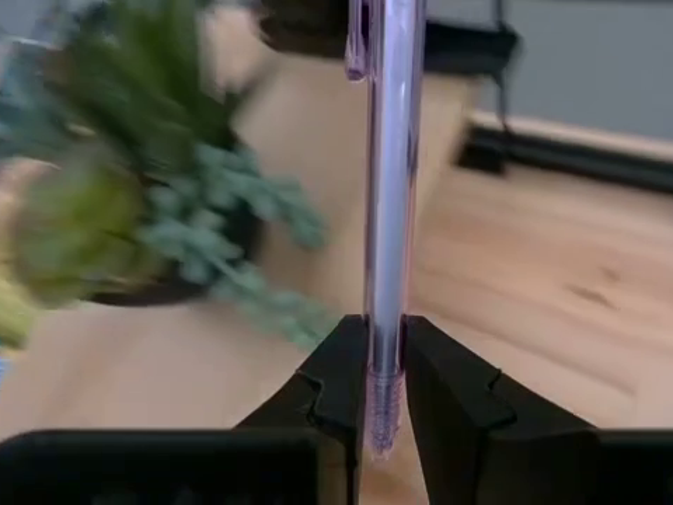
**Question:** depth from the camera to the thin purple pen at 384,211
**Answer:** About 9.8 centimetres.

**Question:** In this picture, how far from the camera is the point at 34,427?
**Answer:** Roughly 25.0 centimetres from the viewpoint.

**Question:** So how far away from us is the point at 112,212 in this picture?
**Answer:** Somewhere near 17.3 centimetres.

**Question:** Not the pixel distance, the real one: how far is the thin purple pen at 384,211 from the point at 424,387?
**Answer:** Best guess: 3.7 centimetres.

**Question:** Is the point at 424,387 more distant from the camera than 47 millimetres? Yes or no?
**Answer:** Yes.

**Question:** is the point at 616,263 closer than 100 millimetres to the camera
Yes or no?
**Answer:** No.

